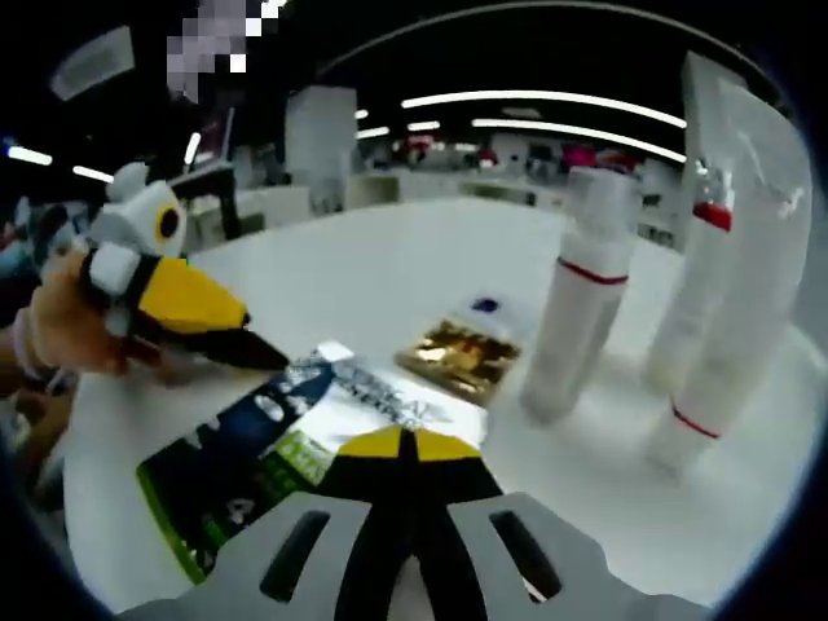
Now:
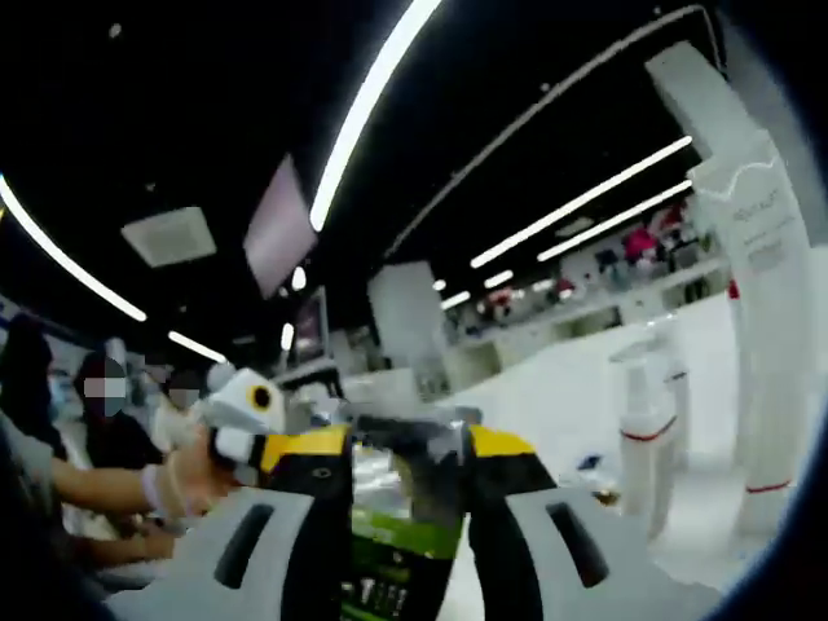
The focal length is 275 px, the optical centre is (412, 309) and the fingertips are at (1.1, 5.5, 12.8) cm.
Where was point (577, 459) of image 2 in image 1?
[471, 298]
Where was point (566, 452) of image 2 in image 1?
[460, 291]
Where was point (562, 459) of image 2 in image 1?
[454, 295]
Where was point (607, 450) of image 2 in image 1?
[512, 299]
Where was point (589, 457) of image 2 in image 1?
[486, 300]
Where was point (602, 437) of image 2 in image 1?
[508, 287]
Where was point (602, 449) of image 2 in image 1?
[506, 297]
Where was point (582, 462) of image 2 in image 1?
[477, 302]
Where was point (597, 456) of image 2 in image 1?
[497, 302]
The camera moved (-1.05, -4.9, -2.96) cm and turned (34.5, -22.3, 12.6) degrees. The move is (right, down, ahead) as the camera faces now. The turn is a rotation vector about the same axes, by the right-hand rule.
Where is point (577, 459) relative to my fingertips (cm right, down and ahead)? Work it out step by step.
Match in image 1: (471, 298)
Lens distortion: too large to triangulate
Estimated depth ≈ 21.2 cm
Right of the camera ≈ 16.9 cm
Down from the camera ≈ 15.3 cm
From the fingertips = (right, down, depth) − fingertips = (16.9, 15.3, 21.2) − (1.1, 5.5, 12.8) = (15.8, 9.8, 8.4) cm
Between the fingers? no
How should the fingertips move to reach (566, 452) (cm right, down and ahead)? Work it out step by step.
Match in image 1: (460, 291)
Lens distortion: too large to triangulate
Estimated depth ≈ 23.8 cm
Right of the camera ≈ 16.9 cm
Down from the camera ≈ 15.7 cm
From the fingertips = (right, down, depth) − fingertips = (16.9, 15.7, 23.8) − (1.1, 5.5, 12.8) = (15.8, 10.2, 11.0) cm
Between the fingers? no
